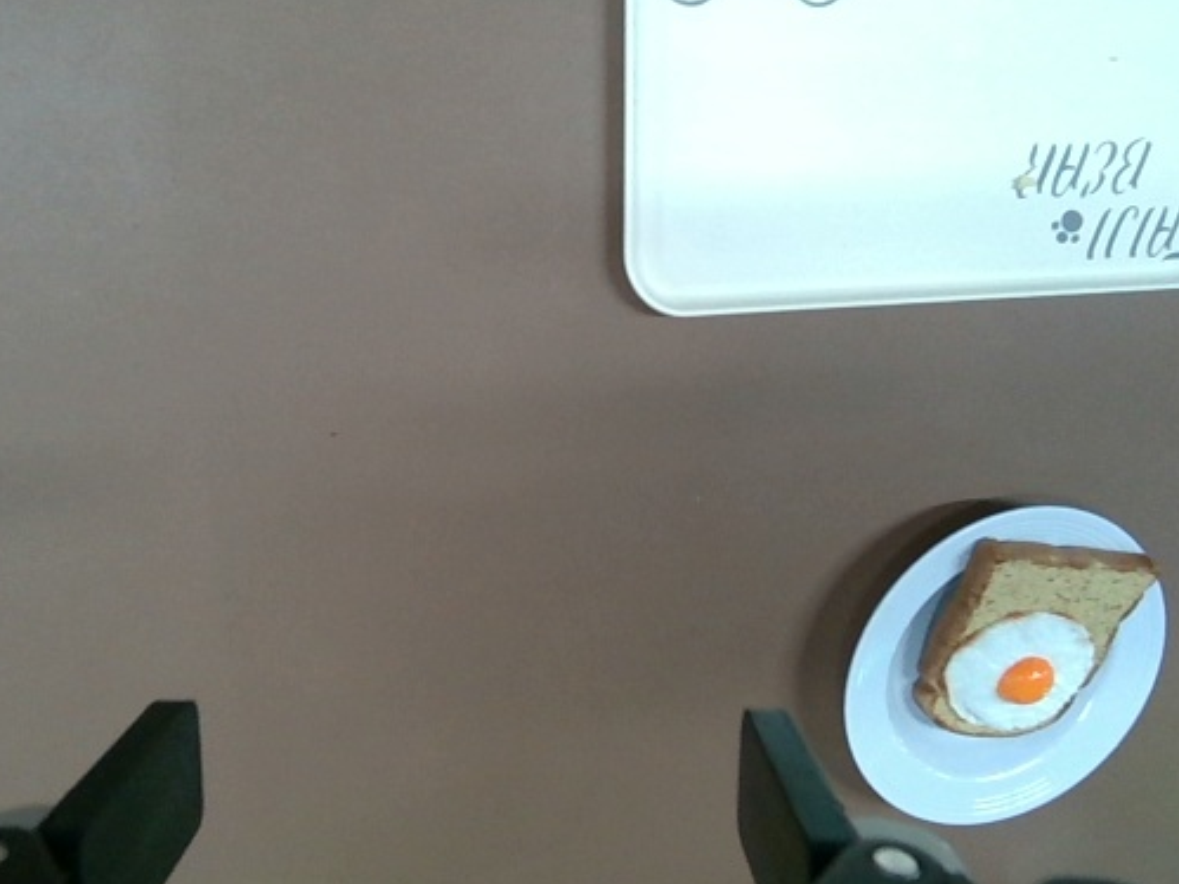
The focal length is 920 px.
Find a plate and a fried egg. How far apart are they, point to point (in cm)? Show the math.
Plate: pixel (943, 778), depth ≈ 58.3 cm
Fried egg: pixel (1019, 672), depth ≈ 54.8 cm
Offset in the image plane ≈ 8.4 cm
Depth offset = 58.3 − 54.8 = 3.5 cm
Straight-line distance = √(offset in the image plane² + depth offset²) = √(8.4² + 3.5²) = 9.1 cm
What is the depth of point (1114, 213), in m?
0.53
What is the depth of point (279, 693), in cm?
51.2
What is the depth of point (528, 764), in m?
0.55
